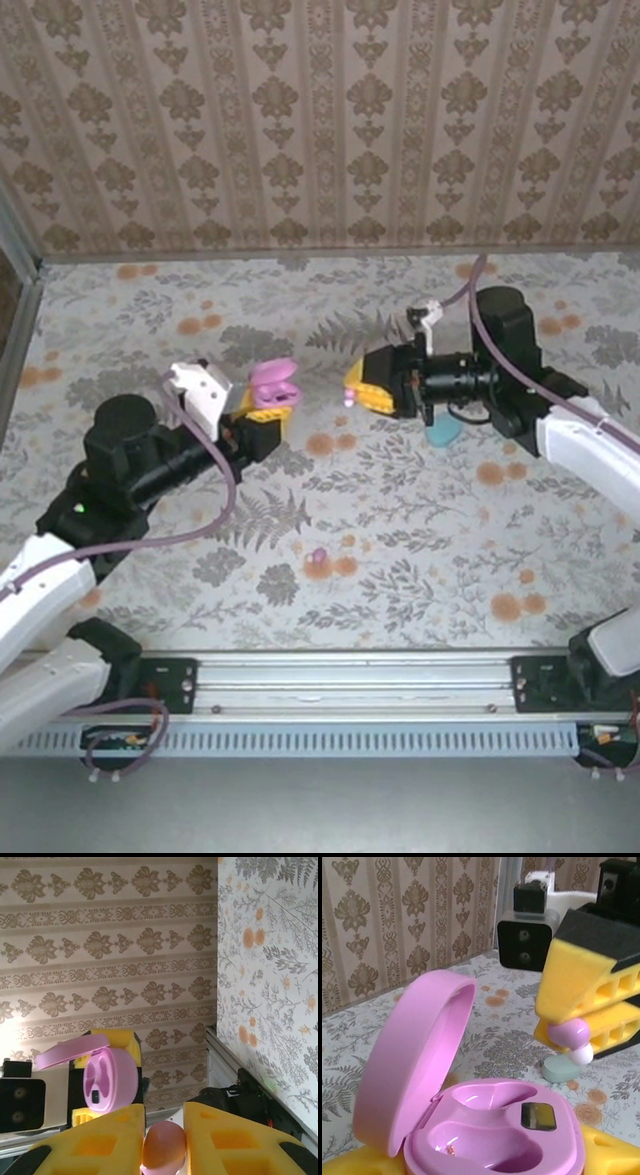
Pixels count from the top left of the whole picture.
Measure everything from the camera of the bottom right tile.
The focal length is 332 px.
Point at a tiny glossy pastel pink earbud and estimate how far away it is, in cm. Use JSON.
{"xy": [574, 1031], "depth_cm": 15.4}
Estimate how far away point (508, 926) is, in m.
0.235
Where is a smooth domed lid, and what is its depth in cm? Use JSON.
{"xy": [413, 1059], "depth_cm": 5.4}
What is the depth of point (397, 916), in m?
0.662
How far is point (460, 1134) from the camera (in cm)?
7.5
